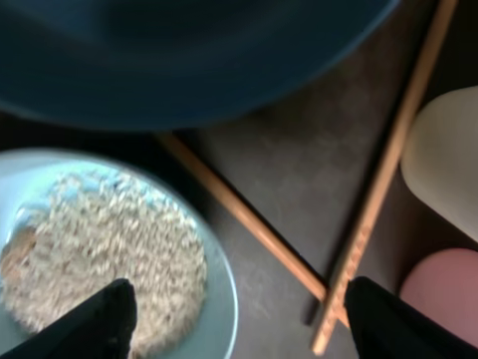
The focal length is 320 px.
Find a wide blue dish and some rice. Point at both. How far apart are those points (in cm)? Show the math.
Wide blue dish: at (132, 65), depth ≈ 12.2 cm
Rice: at (113, 232), depth ≈ 14.2 cm
Difference in the image plane ≈ 6.8 cm
Depth difference = 14.2 - 12.2 = 2.0 cm
Distance = √(difference in the image plane² + depth difference²) = √(6.8² + 2.0²) = 7.1 cm
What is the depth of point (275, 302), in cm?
17.2
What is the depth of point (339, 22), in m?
0.100
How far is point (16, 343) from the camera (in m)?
0.142
